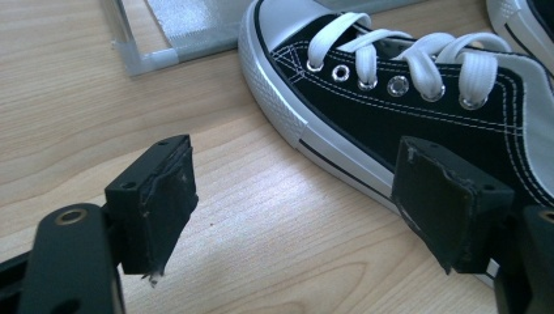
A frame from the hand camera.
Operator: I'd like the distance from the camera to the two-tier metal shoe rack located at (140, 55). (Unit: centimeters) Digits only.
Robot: 19.3
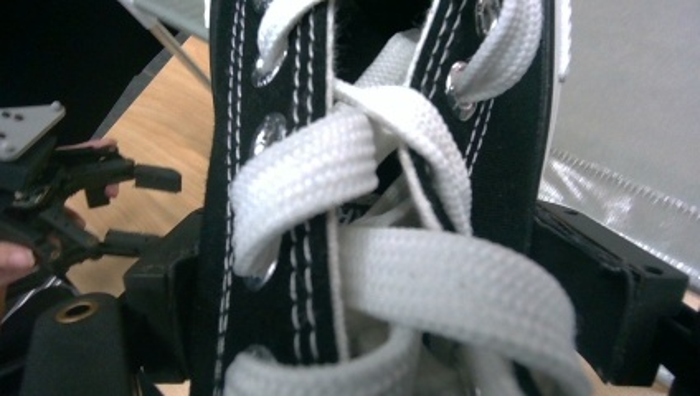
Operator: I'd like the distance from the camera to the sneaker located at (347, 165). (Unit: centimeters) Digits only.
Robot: 5.2
